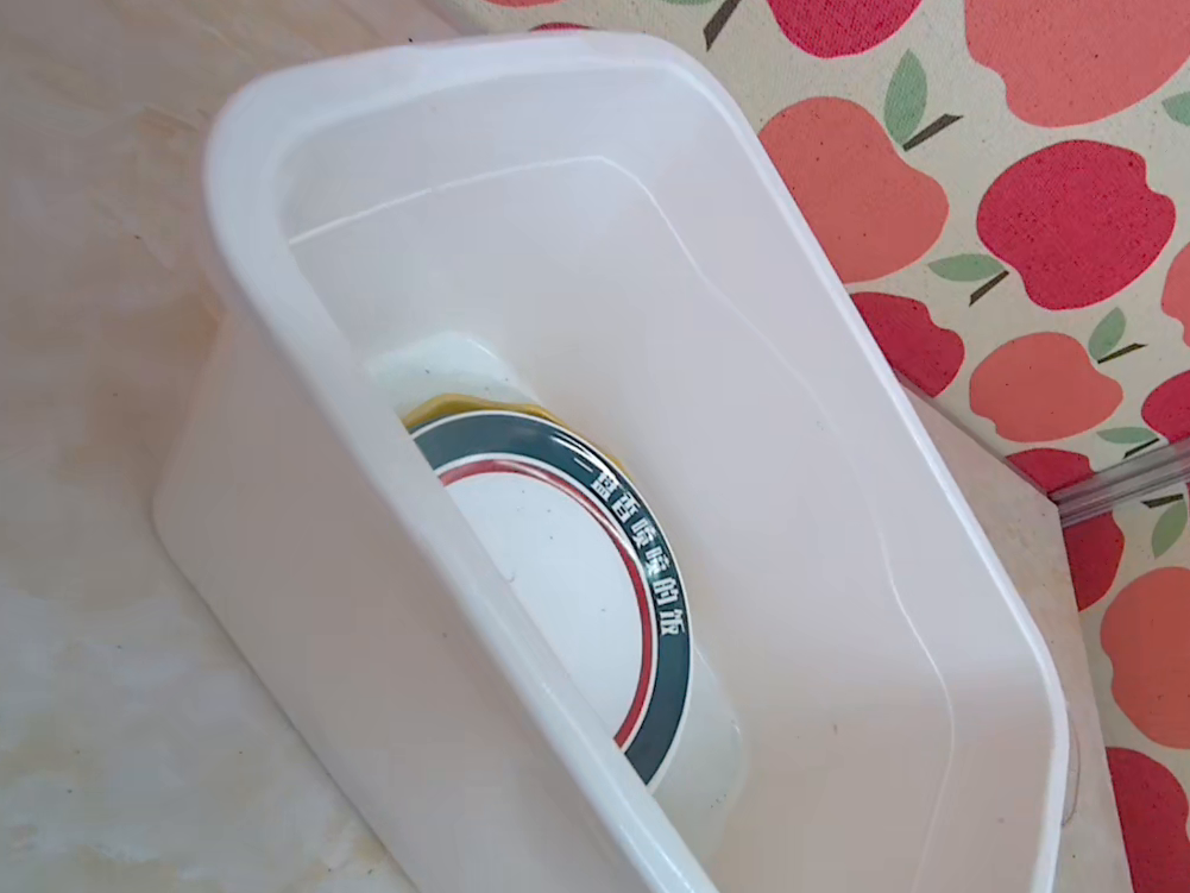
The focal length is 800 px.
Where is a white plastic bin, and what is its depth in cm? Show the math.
Position in the image: (529, 196)
Endpoints: (351, 797), (938, 460)
Span in pixels = √((938 - 351)² + (797 - 460)²) = 677 px
Real span ≈ 26.1 cm
Distance = focal length × real span / span in pixels = 800 × 26.1 / 677 = 30.8 cm
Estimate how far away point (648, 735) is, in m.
0.388
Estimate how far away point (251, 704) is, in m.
0.294
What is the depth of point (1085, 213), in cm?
66.3
